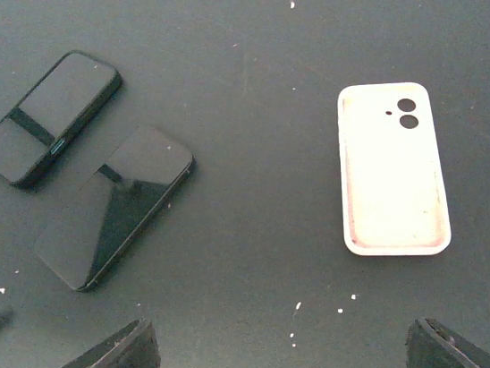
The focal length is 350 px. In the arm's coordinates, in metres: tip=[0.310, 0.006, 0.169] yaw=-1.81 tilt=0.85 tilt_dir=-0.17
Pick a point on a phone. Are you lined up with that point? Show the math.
Phone: at (130, 187)
Spot straight below the gripper: (300, 351)
Offset right in the image ~ -0.143 m
Offset up in the image ~ 0.132 m
Image right, in the arm's axes = (cos(yaw), sin(yaw)) = (cos(-1.81), sin(-1.81)) = (-0.237, -0.972)
Image up, in the arm's axes = (-sin(yaw), cos(yaw)) = (0.972, -0.237)
Move = offset right * image right + offset up * image up = -0.143 * (-0.237, -0.972) + 0.132 * (0.972, -0.237) = (0.162, 0.108) m
Goal = tip + move = (0.310, 0.006) + (0.162, 0.108) = (0.472, 0.114) m
Length of the move = sqrt(0.162**2 + 0.108**2) = 0.195 m
Lined up (within 0.02 m)? 0.195 >= 0.02, so no
